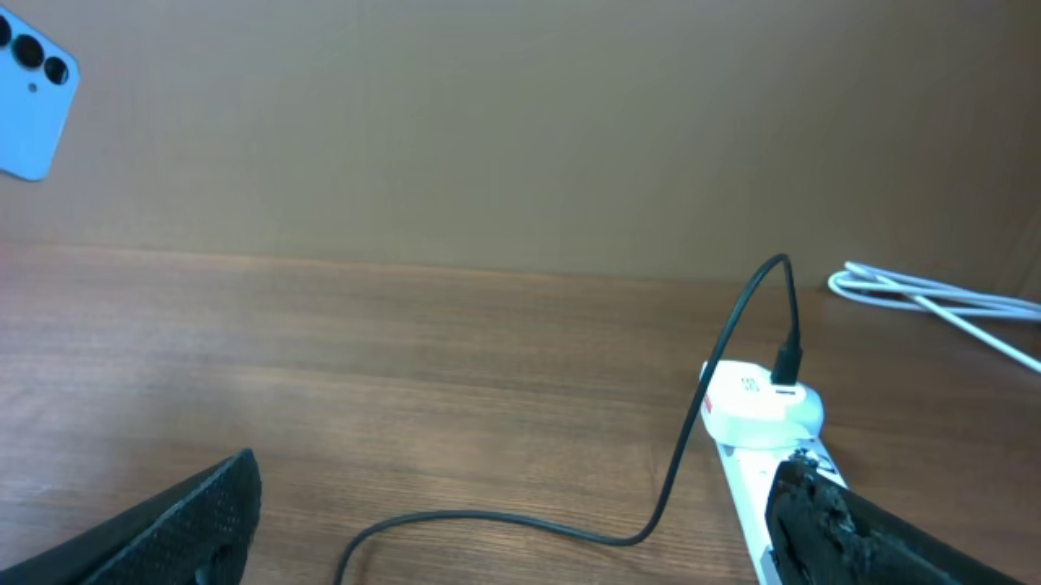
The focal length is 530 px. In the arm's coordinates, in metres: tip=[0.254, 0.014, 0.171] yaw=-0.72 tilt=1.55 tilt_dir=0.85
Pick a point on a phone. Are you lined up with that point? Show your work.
Phone: at (38, 65)
Where the gripper would land, going straight down: below the picture
Offset right in the picture ≈ -0.231 m
Offset up in the picture ≈ 0.199 m
Picture right, in the arm's axes = (cos(yaw), sin(yaw)) = (cos(-0.72), sin(-0.72)) = (0.752, -0.659)
Picture up, in the arm's axes = (-sin(yaw), cos(yaw)) = (0.659, 0.752)
Move = offset right × picture right + offset up × picture up = -0.231 × (0.752, -0.659) + 0.199 × (0.659, 0.752) = (-0.043, 0.302) m
New position = tip + move = (0.254, 0.014) + (-0.043, 0.302) = (0.211, 0.316) m
Length of the move = √((-0.043)² + 0.302²) = 0.305 m
Lined up (within 0.02 m)? 0.305 ≥ 0.02, so no
